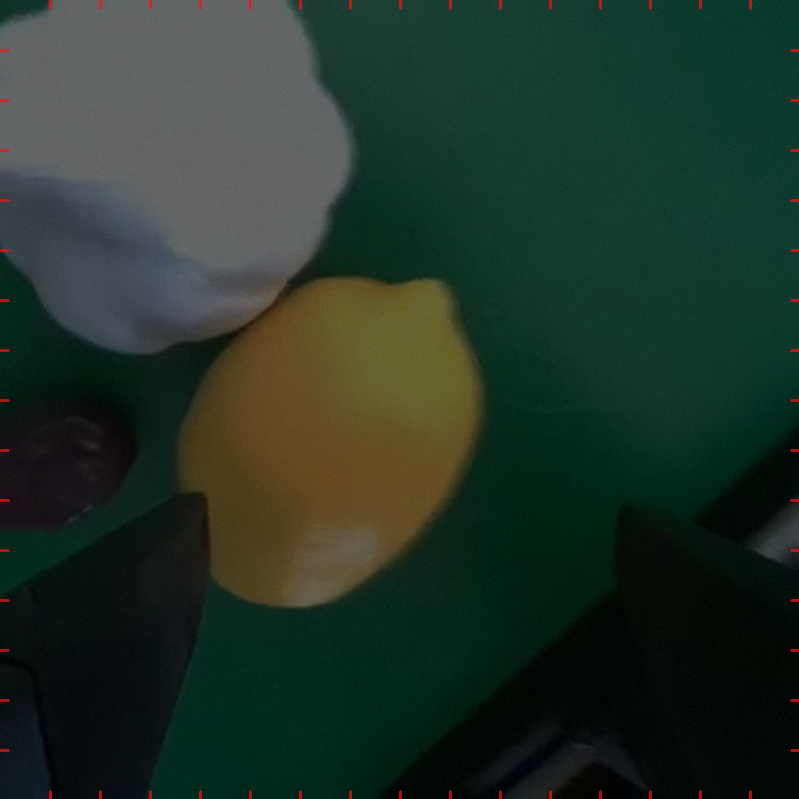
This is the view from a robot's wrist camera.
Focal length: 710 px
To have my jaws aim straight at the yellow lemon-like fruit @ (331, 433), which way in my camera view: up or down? up
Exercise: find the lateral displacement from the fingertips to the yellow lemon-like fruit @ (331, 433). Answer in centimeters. left: 1.4
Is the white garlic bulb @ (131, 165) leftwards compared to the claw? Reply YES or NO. YES.
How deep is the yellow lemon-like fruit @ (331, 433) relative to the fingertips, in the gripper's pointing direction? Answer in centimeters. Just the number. 0.8
